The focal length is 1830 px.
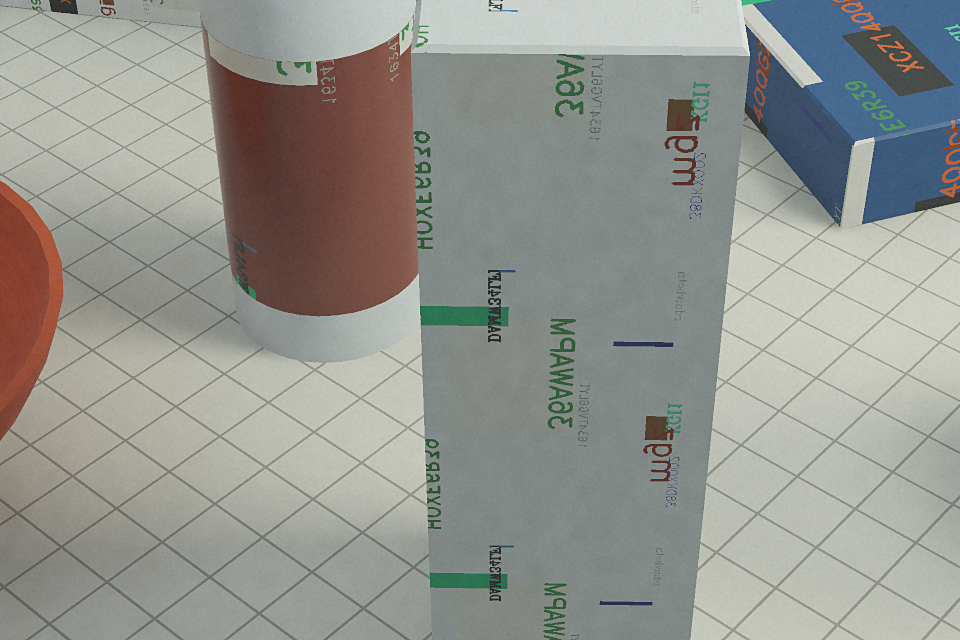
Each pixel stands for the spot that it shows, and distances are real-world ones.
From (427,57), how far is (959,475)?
235mm

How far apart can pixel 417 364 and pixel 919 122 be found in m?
0.147

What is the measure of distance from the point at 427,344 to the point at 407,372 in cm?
19.1

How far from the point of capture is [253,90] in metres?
0.404

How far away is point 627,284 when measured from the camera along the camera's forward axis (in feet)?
0.820

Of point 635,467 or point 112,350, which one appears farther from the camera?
point 112,350

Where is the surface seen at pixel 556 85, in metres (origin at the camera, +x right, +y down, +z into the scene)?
(0.010, -0.029, 0.230)

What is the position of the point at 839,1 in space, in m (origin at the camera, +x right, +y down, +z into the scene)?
(0.103, -0.092, 0.528)

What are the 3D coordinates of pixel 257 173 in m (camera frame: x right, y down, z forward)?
(-0.051, -0.033, 0.419)

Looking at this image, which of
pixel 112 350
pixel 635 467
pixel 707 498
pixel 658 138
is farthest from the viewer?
pixel 112 350

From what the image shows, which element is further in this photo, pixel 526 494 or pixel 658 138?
pixel 526 494

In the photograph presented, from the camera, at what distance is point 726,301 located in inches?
18.45

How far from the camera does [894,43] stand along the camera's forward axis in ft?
1.673

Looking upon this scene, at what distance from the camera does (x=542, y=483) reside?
0.275 m

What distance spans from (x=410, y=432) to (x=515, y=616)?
14.1 cm

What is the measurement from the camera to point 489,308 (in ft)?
0.831

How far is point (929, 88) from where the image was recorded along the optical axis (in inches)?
19.38

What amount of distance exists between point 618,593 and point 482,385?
0.049 metres

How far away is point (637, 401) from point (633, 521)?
0.081 ft

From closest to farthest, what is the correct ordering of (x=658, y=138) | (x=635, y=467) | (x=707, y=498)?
(x=658, y=138)
(x=635, y=467)
(x=707, y=498)

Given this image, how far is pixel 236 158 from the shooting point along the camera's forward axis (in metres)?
0.421

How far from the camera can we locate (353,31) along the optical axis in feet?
1.294
